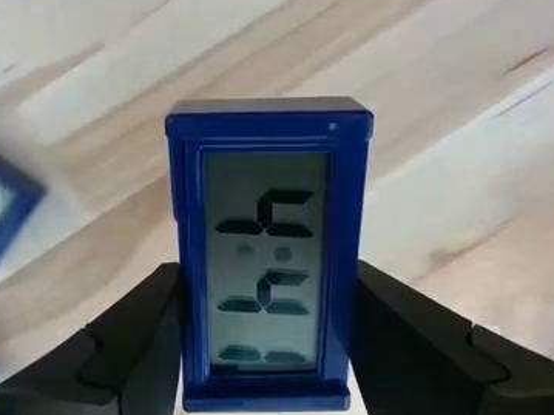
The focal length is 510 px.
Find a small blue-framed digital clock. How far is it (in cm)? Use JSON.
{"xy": [267, 155], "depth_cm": 8.7}
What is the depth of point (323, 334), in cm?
9.9
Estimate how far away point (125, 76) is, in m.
0.16
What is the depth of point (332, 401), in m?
0.10
